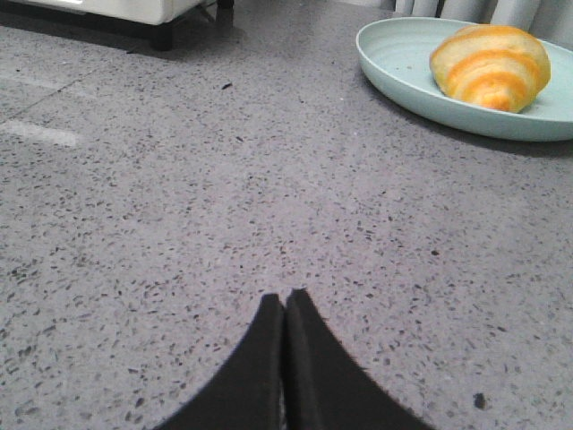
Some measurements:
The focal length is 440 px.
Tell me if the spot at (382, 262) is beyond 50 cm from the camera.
No
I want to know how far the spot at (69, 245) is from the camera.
18.2 cm
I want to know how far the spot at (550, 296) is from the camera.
19.1 cm
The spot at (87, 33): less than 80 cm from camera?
Yes
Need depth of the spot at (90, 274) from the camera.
17.1 cm
